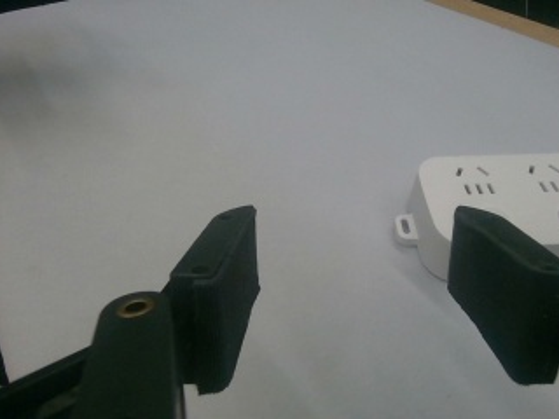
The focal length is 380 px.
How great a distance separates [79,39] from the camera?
425mm

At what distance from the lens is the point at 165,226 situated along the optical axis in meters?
0.235

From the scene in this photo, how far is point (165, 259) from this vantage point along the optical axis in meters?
0.218

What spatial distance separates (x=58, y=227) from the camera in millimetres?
239

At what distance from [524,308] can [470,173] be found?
152 mm

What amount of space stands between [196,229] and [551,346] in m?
0.192

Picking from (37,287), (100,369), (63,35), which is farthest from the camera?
(63,35)

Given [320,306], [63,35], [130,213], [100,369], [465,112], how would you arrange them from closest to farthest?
[100,369] → [320,306] → [130,213] → [465,112] → [63,35]

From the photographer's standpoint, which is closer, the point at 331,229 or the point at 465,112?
the point at 331,229

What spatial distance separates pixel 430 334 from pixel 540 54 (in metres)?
0.333

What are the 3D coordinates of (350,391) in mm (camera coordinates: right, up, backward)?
(31, -79, -161)

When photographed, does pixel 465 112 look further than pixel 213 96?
No

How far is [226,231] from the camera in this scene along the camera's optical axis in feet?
0.287

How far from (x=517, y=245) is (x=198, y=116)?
0.911ft

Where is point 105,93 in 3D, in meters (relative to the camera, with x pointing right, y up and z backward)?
(-0.151, 0.102, -0.345)

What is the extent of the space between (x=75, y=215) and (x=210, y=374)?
20.8 centimetres

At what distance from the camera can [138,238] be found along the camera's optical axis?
0.751ft

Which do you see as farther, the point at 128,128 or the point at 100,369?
the point at 128,128

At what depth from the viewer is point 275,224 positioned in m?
0.229

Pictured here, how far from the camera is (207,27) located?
436mm

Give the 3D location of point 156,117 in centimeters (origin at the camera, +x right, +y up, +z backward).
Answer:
(-9.8, 7.4, -31.4)

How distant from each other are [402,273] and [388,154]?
0.329ft

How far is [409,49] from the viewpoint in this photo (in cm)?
37.5
